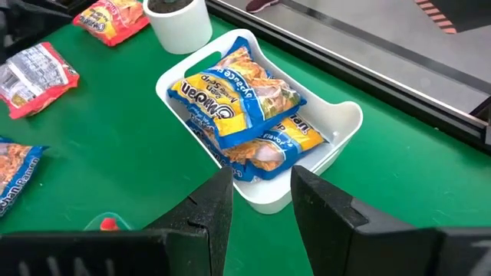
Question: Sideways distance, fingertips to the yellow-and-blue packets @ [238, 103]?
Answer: Left 1.6 centimetres.

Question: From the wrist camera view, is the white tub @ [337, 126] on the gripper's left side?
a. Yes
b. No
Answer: b

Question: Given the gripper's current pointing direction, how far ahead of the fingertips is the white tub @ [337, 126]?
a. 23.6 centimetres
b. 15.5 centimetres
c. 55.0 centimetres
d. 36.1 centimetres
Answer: b

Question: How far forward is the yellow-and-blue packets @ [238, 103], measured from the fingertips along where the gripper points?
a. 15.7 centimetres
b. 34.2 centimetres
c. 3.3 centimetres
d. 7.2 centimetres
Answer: a

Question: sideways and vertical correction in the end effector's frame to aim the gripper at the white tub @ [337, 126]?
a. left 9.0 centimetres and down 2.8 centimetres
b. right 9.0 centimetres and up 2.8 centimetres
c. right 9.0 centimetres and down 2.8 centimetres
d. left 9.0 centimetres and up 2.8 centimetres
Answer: c

